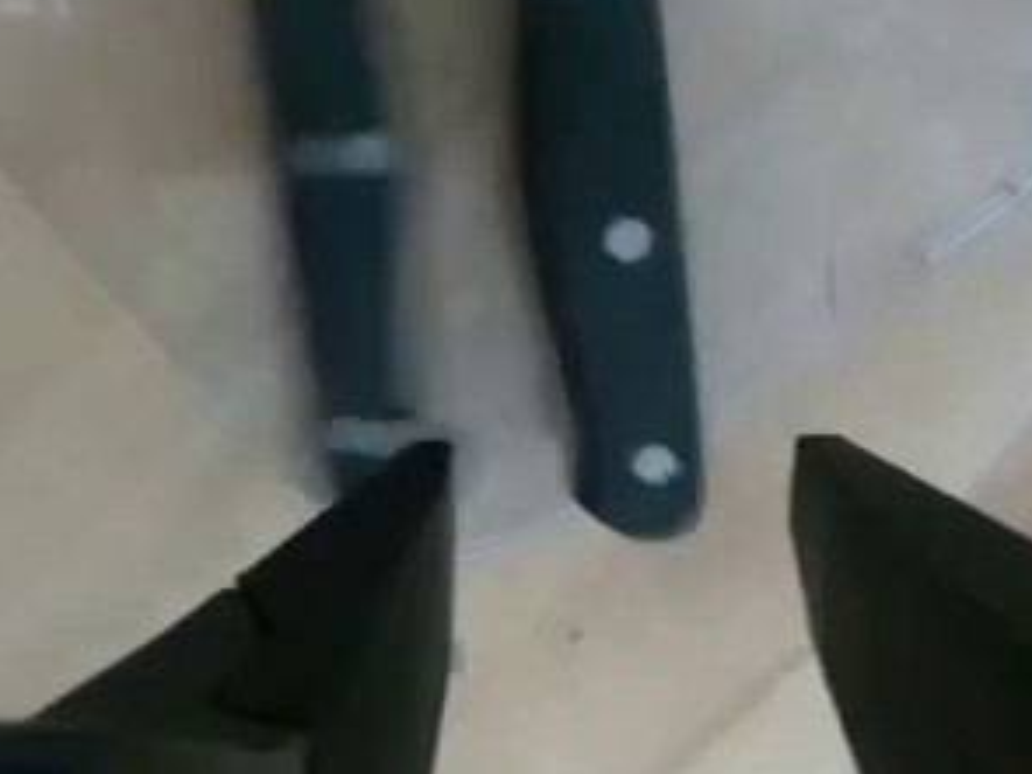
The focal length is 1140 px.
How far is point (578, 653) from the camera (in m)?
0.199
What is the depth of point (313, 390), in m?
0.167
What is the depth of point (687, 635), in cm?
20.2
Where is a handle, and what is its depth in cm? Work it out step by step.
Pixel: (589, 33)
Opposite edges: (525, 216), (675, 201)
Size in the image = √((675 − 525)² + (216 − 201)²) = 151 px
Physical size ≈ 2.0 cm
Depth = focal length × physical size ÷ size in the image = 1140 × 2.0 ÷ 151 = 15.1 cm
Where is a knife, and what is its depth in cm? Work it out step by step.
Pixel: (613, 120)
Opposite edges: (520, 91), (666, 71)
Size in the image = √((666 − 520)² + (91 − 71)²) = 147 px
Physical size ≈ 1.8 cm
Depth = focal length × physical size ÷ size in the image = 1140 × 1.8 ÷ 147 = 14.0 cm
